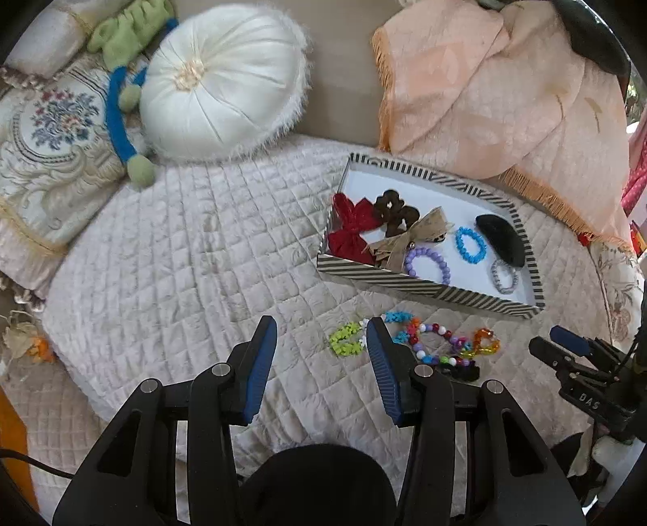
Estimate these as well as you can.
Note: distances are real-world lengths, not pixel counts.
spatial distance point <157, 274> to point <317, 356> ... 234 millimetres
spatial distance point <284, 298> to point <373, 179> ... 260 millimetres
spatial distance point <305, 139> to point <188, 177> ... 263 millimetres
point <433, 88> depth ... 335 millimetres
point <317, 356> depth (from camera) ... 237 millimetres
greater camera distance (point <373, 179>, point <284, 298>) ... Point <373, 179>
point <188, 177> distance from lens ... 400 millimetres
